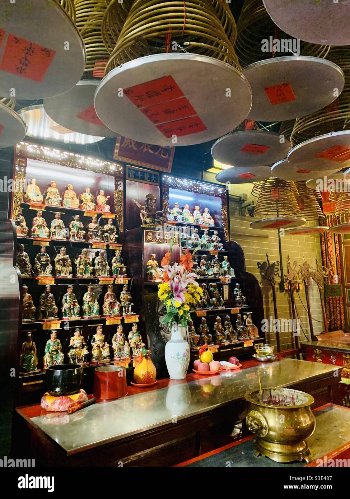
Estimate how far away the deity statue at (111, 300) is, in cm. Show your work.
Edges: (110, 284), (111, 316)
Actual span ~ 32.6 cm
Span in pixels = sqrt((111 - 110)**2 + (316 - 284)**2) = 32 px
Focal length ~ 330 px
Depth = focal length * actual span / span in pixels = 330 * 32.6 / 32 = 336.2 cm
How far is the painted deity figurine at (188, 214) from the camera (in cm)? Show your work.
Edges: (185, 204), (191, 223)
Actual span ~ 27.5 cm
Span in pixels = sqrt((191 - 185)**2 + (223 - 204)**2) = 20 px
Depth = focal length * actual span / span in pixels = 330 * 27.5 / 20 = 453.8 cm
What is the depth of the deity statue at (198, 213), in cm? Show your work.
Edges: (196, 205), (199, 224)
Actual span ~ 27.3 cm
Span in pixels = sqrt((199 - 196)**2 + (224 - 205)**2) = 19 px
Depth = focal length * actual span / span in pixels = 330 * 27.3 / 19 = 474.2 cm
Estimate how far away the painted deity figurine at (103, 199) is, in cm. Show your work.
Edges: (102, 189), (102, 212)
Actual span ~ 25.1 cm
Span in pixels = 212 - 189 = 23 px
Depth = focal length * actual span / span in pixels = 330 * 25.1 / 23 = 360.1 cm
